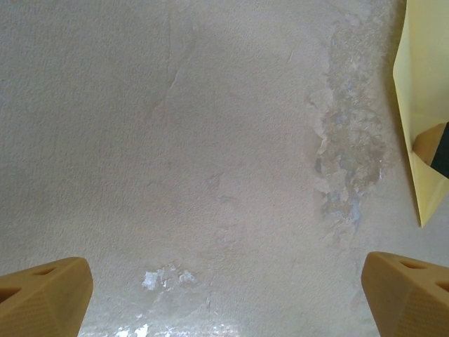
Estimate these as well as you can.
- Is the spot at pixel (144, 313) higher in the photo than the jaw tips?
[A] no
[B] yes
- A
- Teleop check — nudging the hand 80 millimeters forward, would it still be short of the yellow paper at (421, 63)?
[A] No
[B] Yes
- B
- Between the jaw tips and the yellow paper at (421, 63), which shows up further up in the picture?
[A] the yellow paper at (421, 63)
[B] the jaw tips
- A
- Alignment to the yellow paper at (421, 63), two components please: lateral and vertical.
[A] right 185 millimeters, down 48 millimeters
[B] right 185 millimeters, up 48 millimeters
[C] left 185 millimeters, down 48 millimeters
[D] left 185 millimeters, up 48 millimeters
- B
